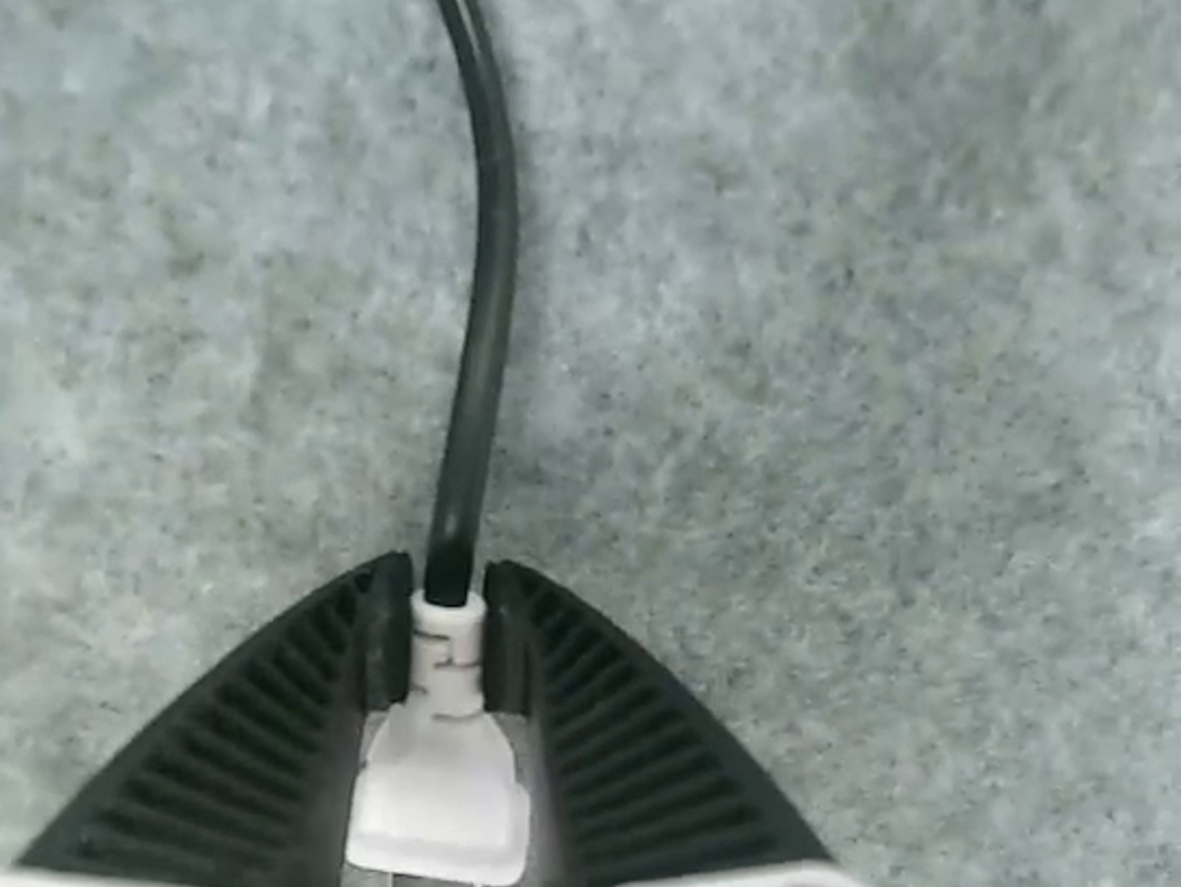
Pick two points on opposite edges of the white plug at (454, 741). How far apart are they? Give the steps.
Real size ≈ 3.5 cm
Edge pixels: (432, 876), (479, 598)
Size in the image = √((479 - 432)² + (876 - 598)²) = 282 px
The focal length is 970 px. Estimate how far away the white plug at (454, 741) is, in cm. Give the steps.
Distance from the camera = focal length × real size / size in the image = 970 × 3.5 / 282 = 12.0 cm
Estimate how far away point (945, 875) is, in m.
0.162
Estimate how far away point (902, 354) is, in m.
0.136
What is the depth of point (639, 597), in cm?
13.7
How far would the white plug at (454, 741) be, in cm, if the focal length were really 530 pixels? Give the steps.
Distance from the camera = focal length × real size / size in the image = 530 × 3.5 / 282 = 6.6 cm
